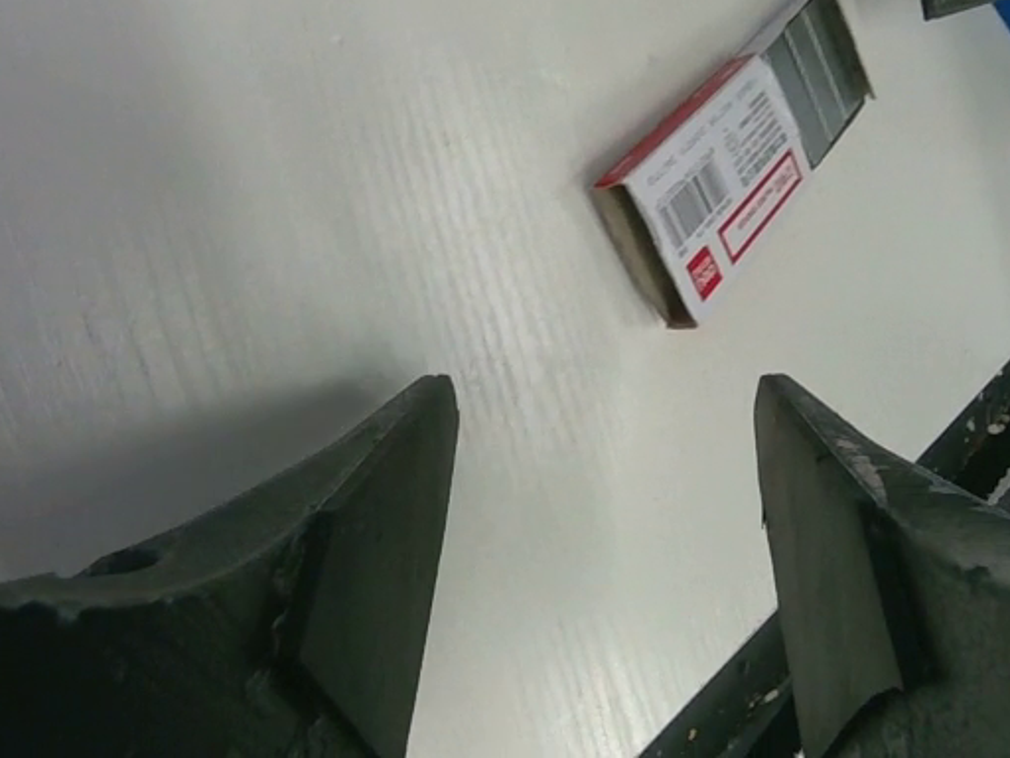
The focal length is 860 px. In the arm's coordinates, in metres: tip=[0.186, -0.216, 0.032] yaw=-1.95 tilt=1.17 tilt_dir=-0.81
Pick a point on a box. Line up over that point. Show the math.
Box: pixel (703, 184)
Spot straight below the gripper: (501, 392)
Gap right in the picture ≈ 0.048 m
Gap up in the picture ≈ 0.046 m
Picture right, in the arm's axes = (cos(yaw), sin(yaw)) = (cos(-1.95), sin(-1.95)) = (-0.370, -0.929)
Picture up, in the arm's axes = (-sin(yaw), cos(yaw)) = (0.929, -0.370)
Move = gap right · picture right + gap up · picture up = 0.048 · (-0.370, -0.929) + 0.046 · (0.929, -0.370) = (0.025, -0.062) m
Goal = tip + move = (0.186, -0.216) + (0.025, -0.062) = (0.211, -0.278) m
Distance to move = √(0.025² + (-0.062)²) = 0.067 m
Already lined up (within 0.02 m)? 0.067 ≥ 0.02, so no
